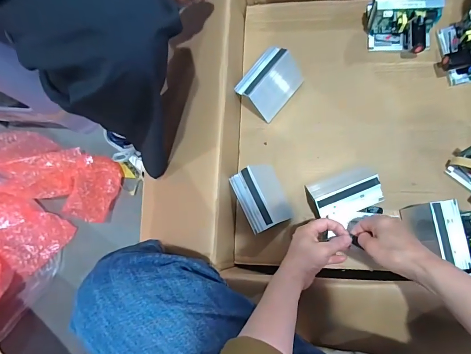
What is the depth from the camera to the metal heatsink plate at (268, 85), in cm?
59.9
